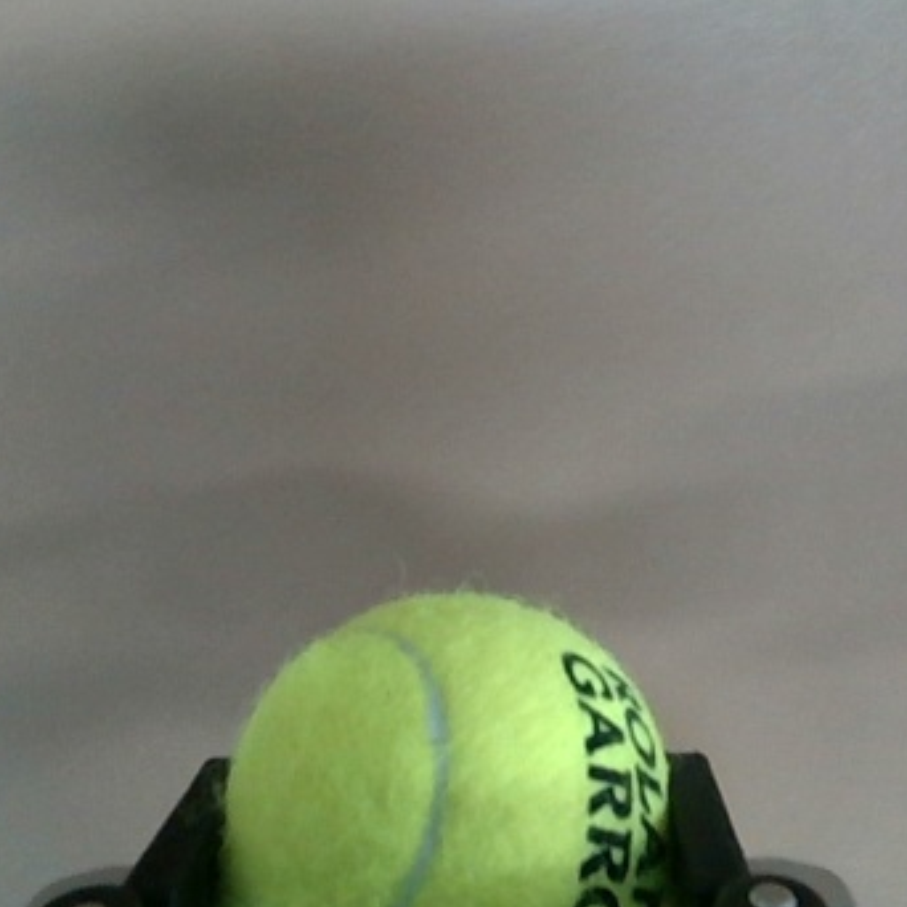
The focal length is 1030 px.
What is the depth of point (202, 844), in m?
0.13
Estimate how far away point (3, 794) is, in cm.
25.2
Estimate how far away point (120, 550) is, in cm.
22.9
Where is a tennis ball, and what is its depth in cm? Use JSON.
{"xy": [444, 844], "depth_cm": 11.6}
